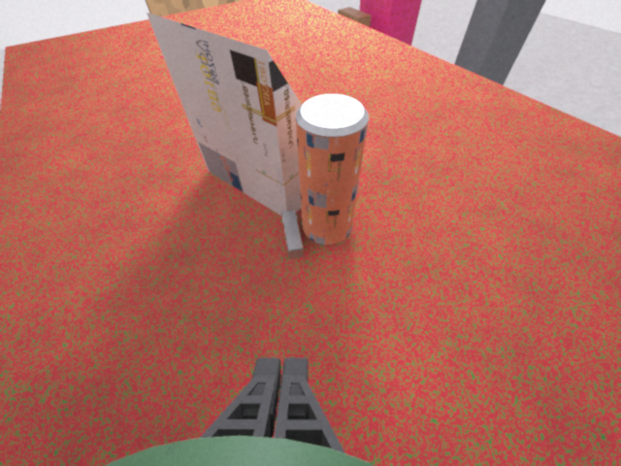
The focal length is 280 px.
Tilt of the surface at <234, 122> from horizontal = 90 deg
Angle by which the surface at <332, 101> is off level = 0 deg
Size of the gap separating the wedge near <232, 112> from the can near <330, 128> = 1.4 cm
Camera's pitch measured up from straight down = 38 deg
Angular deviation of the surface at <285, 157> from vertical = 1 deg
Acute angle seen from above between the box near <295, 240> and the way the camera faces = 10 deg
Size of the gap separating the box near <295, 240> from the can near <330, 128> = 0.5 cm
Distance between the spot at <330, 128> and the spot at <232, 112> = 10.9 cm
